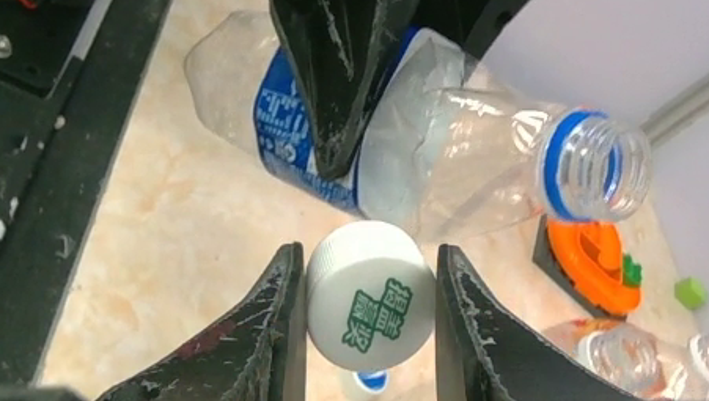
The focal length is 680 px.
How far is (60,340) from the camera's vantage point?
35.8cm

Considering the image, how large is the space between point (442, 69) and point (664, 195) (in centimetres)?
83.9

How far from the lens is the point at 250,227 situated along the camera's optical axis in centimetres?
47.6

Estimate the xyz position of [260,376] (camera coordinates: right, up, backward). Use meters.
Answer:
(-0.011, -0.021, -0.085)

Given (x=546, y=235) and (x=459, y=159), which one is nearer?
(x=459, y=159)

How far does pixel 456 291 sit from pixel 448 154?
78 mm

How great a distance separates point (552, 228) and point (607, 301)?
0.09 metres

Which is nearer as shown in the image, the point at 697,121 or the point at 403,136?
the point at 403,136

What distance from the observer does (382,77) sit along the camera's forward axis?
0.23 m

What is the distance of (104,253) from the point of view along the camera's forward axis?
0.40 metres

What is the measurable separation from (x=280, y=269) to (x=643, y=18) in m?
0.85

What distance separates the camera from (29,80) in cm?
41.9

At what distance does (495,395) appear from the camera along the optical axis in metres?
0.08

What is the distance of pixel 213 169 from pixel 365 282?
36.3cm

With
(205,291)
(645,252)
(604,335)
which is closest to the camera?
(604,335)

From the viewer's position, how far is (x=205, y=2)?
22.92 inches

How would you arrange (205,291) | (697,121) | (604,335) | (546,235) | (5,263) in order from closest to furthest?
(604,335) < (5,263) < (205,291) < (546,235) < (697,121)

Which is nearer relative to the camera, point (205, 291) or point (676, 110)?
point (205, 291)

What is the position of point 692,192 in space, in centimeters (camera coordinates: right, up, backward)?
(46.2, 1.1, -89.8)

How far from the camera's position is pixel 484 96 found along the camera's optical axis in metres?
0.19

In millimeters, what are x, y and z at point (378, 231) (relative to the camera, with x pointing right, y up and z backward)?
(5, -6, -143)

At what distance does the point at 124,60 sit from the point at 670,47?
2.330 ft

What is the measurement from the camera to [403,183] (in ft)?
0.69
